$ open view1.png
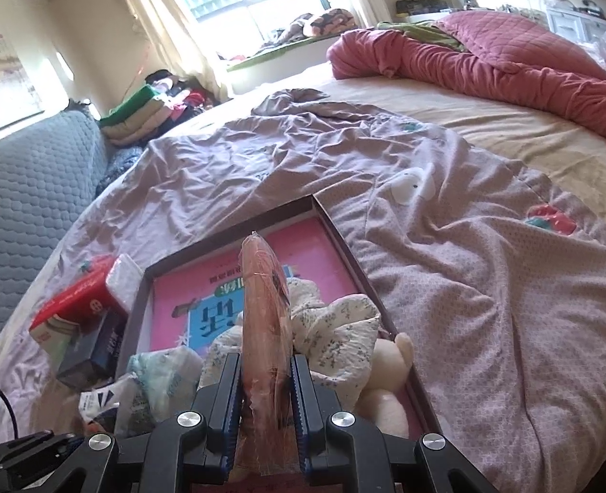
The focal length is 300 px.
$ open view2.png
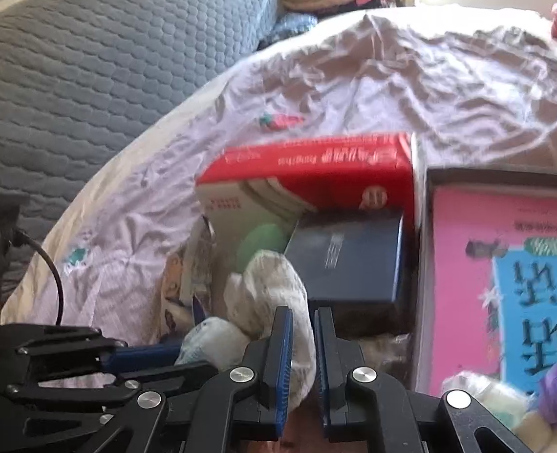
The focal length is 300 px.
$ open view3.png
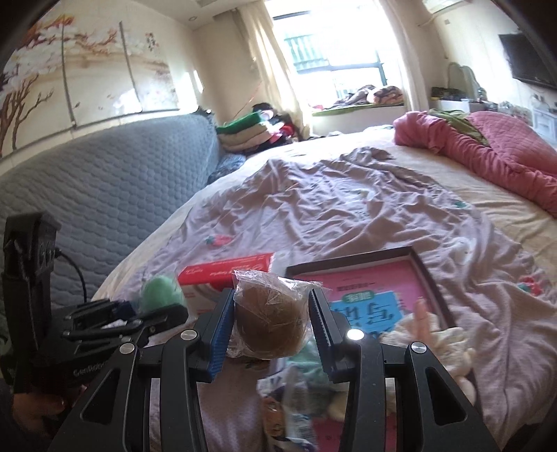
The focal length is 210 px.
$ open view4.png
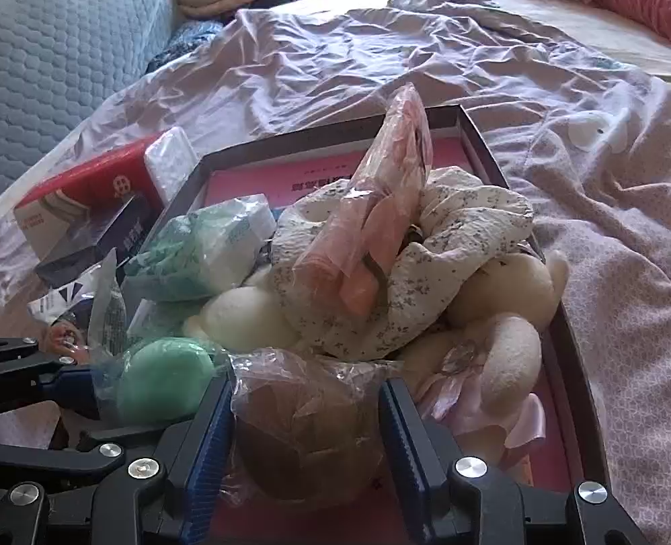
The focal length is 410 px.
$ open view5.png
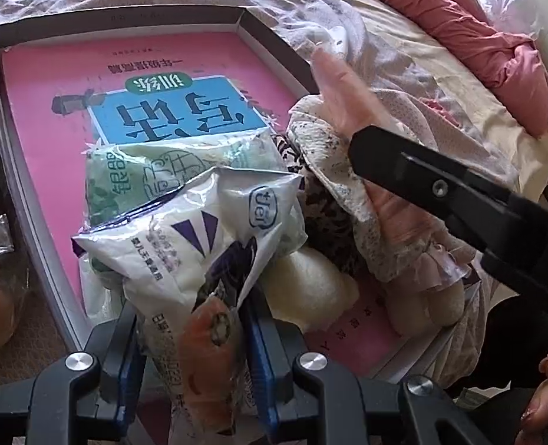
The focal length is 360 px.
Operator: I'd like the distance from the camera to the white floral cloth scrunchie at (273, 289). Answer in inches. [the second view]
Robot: 5.8
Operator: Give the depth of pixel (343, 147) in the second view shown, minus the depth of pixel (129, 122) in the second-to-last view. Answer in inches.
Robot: -17.8
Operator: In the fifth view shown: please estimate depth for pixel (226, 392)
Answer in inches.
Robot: 3.7
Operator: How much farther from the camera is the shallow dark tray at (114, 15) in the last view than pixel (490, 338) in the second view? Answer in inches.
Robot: 2.9
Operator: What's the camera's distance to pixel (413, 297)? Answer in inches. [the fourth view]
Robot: 5.4
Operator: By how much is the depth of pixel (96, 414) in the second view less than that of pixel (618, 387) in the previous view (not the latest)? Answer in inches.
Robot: 2.2
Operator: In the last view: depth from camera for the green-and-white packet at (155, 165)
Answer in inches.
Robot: 4.9
